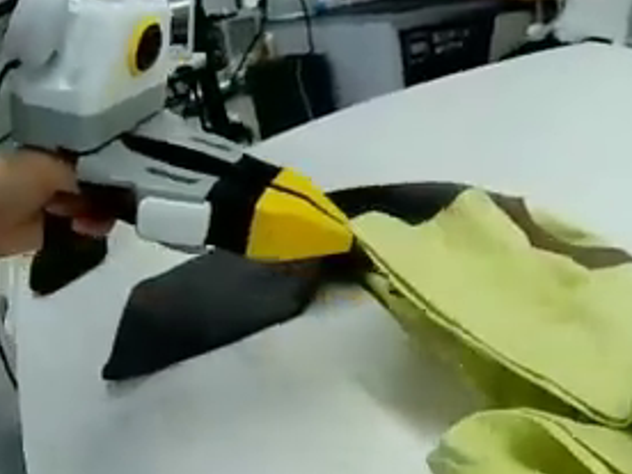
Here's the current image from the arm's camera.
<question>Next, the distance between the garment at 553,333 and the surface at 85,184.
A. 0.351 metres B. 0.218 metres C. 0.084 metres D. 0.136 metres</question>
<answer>B</answer>
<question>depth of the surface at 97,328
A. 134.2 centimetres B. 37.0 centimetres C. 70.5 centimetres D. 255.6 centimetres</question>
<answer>B</answer>
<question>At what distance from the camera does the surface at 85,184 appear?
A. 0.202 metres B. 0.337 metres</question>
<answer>A</answer>
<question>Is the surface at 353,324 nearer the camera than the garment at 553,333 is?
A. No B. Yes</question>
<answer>A</answer>
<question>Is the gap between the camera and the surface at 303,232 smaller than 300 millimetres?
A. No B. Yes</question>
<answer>B</answer>
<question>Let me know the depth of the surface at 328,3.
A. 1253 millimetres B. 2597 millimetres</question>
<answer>B</answer>
